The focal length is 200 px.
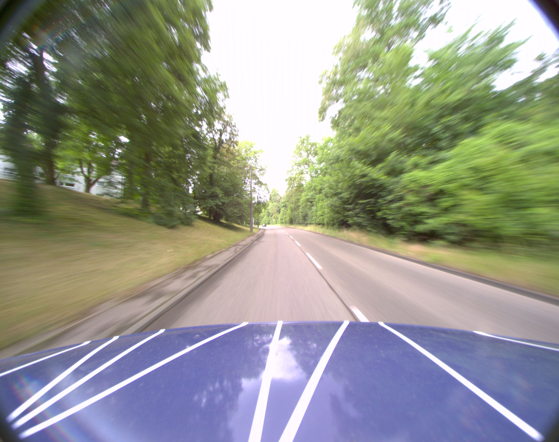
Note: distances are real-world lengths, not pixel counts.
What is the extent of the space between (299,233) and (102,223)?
66.8ft

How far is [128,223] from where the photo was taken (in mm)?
9222

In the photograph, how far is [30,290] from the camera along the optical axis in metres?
3.58

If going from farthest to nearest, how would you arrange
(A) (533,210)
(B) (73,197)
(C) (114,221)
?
1. (B) (73,197)
2. (C) (114,221)
3. (A) (533,210)

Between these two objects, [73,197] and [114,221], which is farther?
[73,197]

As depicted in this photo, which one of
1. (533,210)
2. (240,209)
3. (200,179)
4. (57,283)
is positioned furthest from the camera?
(200,179)

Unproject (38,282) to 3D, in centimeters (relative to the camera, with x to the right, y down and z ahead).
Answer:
(-477, 117, 386)

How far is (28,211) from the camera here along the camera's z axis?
18.2 feet

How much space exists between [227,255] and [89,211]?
6561mm

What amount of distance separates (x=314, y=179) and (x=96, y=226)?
34.8 meters

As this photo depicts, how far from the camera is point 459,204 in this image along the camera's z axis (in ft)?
23.3

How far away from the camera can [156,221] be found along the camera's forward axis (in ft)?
34.7

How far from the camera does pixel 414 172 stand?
28.3ft

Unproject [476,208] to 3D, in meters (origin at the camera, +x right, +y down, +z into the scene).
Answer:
(5.77, -0.42, 5.77)

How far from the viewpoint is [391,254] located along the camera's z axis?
332 inches

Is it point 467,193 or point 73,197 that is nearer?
point 467,193

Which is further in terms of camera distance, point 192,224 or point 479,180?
point 192,224

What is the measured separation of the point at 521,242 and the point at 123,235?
1272 cm

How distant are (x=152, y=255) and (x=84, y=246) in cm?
180

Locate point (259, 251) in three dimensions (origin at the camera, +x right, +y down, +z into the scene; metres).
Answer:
(-1.27, 1.65, 11.59)

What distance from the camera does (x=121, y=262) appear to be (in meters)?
5.72

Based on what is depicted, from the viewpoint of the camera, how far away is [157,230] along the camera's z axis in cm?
1013

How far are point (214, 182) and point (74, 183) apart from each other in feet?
119
